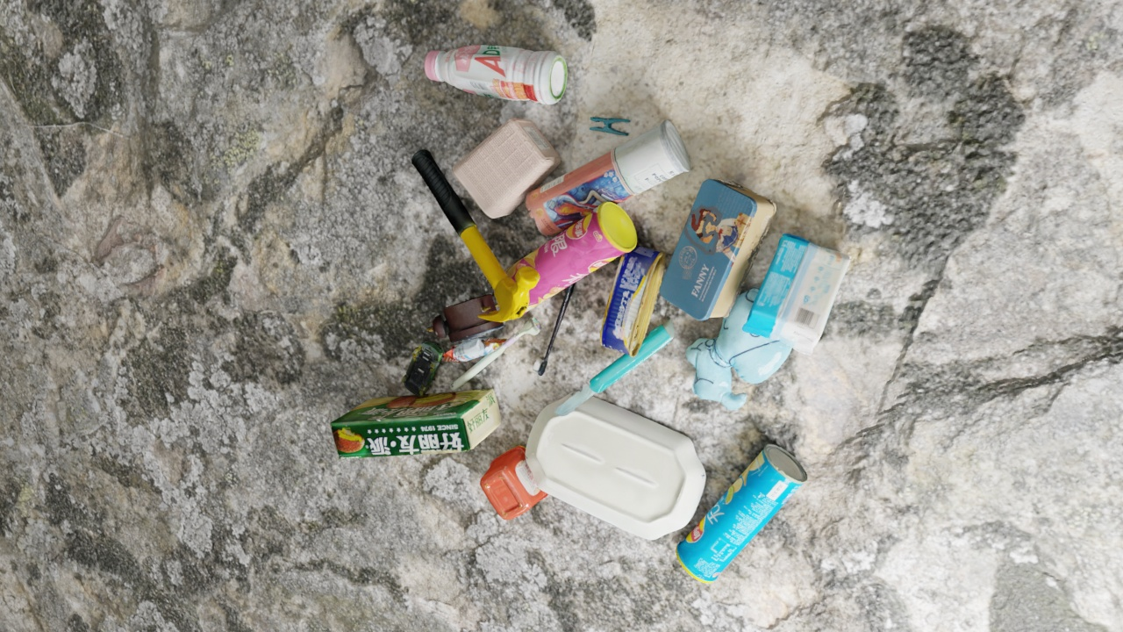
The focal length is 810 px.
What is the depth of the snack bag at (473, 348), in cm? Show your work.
Opposite edges: (442, 356), (503, 343)
Actual size ≈ 9.3 cm
Size in pixels = sqrt((503 - 442)^2 + (356 - 343)^2) = 62 px
Depth = focal length * actual size / size in pixels = 810 * 9.3 / 62 = 121.5 cm
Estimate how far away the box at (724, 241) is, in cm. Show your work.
Opposite edges: (743, 187), (685, 313)
Actual size ≈ 17.6 cm
Size in pixels = sqrt((743 - 685)^2 + (313 - 187)^2) = 139 px
Depth = focal length * actual size / size in pixels = 810 * 17.6 / 139 = 102.6 cm
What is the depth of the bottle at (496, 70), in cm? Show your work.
Opposite edges: (424, 61), (567, 80)
Actual size ≈ 19.5 cm
Size in pixels = sqrt((567 - 424)^2 + (80 - 61)^2) = 144 px
Depth = focal length * actual size / size in pixels = 810 * 19.5 / 144 = 109.7 cm
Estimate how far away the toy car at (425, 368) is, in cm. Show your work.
Opposite edges: (433, 342), (413, 394)
Actual size ≈ 8.8 cm
Size in pixels = sqrt((433 - 413)^2 + (394 - 342)^2) = 56 px
Depth = focal length * actual size / size in pixels = 810 * 8.8 / 56 = 127.3 cm
